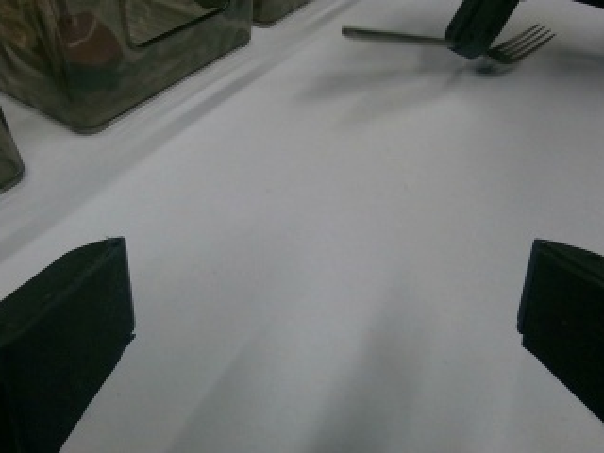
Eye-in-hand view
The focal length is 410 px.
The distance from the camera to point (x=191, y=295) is 15.1 cm.
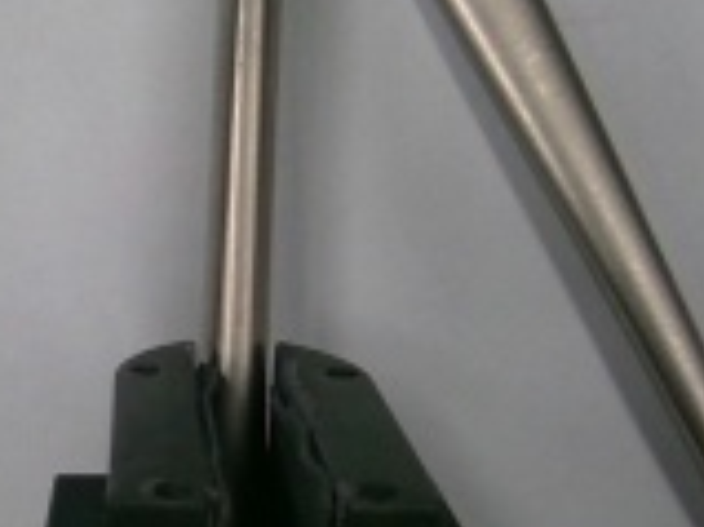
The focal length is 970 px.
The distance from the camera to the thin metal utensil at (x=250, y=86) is 10.5 cm.
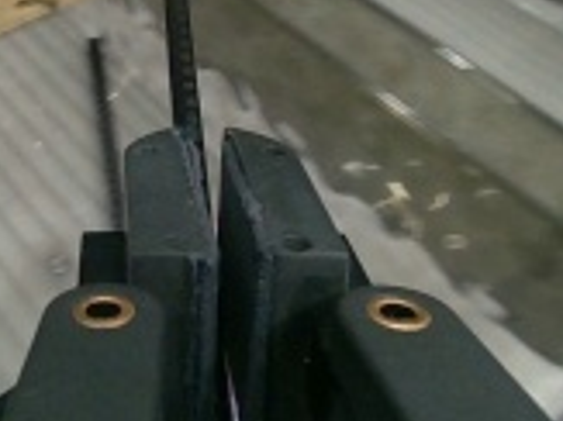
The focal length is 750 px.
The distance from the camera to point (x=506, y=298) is 21.8 cm.
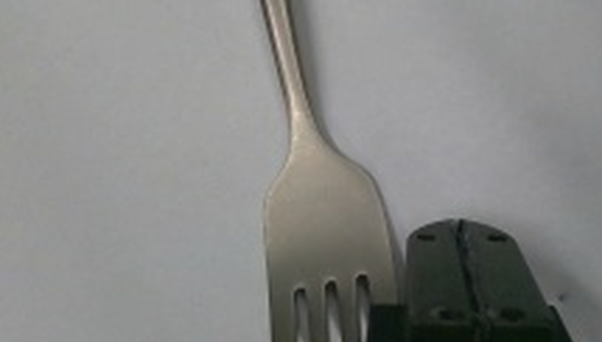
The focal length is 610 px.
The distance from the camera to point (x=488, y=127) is 10.9 cm.
